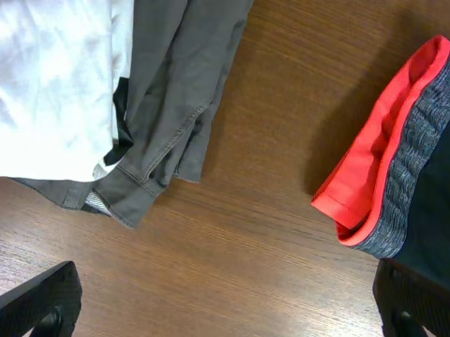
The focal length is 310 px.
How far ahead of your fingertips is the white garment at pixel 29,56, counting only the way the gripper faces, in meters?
0.144
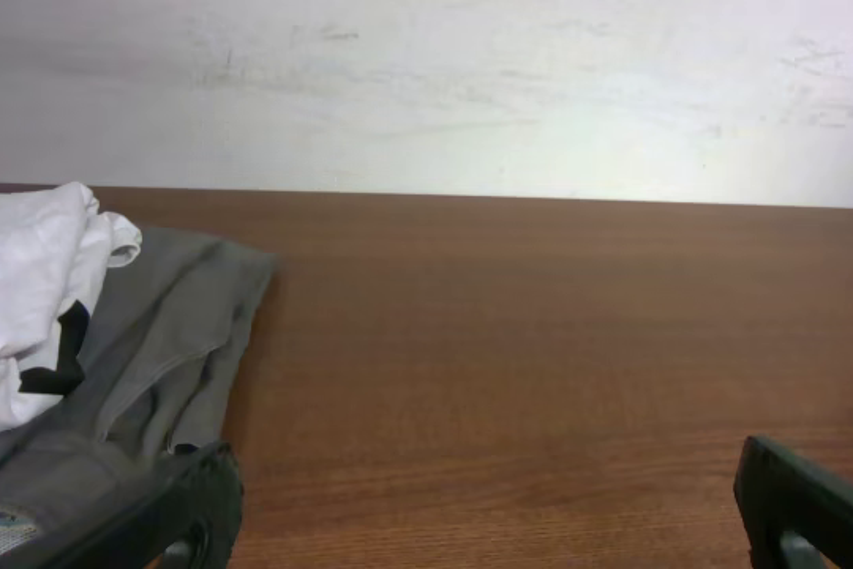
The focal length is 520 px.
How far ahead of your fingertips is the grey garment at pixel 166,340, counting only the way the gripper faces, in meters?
0.179
